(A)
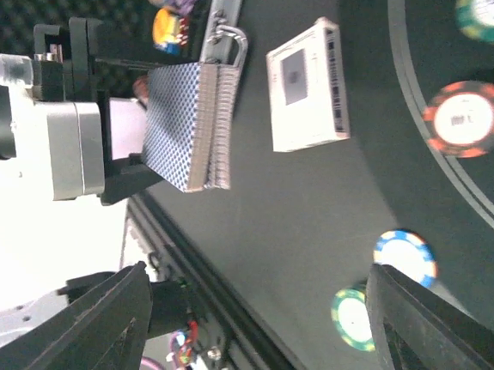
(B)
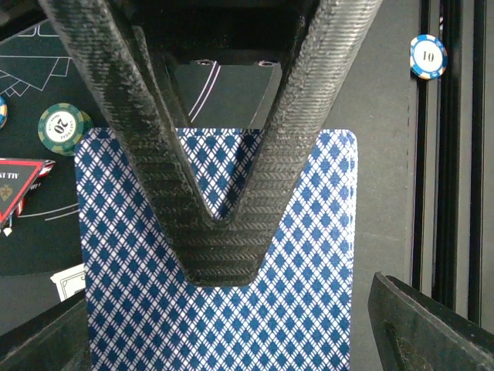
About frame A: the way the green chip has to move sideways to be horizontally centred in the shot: left.
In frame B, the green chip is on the left.
